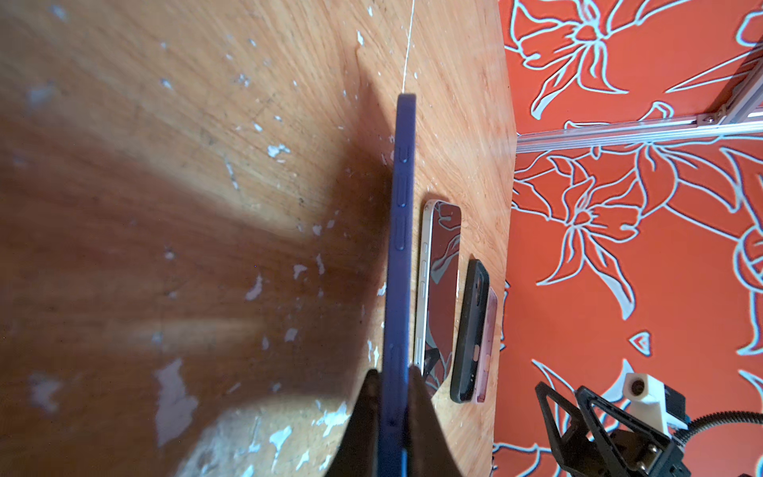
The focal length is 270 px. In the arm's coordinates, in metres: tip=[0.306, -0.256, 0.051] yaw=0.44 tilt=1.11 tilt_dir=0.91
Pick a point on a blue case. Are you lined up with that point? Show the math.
Blue case: at (398, 247)
Going straight down, the gripper lands at: (314, 357)
Gap right in the image ≈ -0.001 m
Gap up in the image ≈ 0.046 m
Image right, in the arm's axes = (cos(yaw), sin(yaw)) = (cos(0.44), sin(0.44)) = (0.905, 0.426)
Image up, in the arm's axes = (-sin(yaw), cos(yaw)) = (-0.426, 0.905)
Move = gap right · image right + gap up · image up = -0.001 · (0.905, 0.426) + 0.046 · (-0.426, 0.905) = (-0.021, 0.041) m
Target = tip + move = (0.306, -0.256) + (-0.021, 0.041) = (0.285, -0.215) m
Length of the move = √((-0.021)² + 0.041²) = 0.046 m
Lined up (within 0.02 m)? 0.046 ≥ 0.02, so no
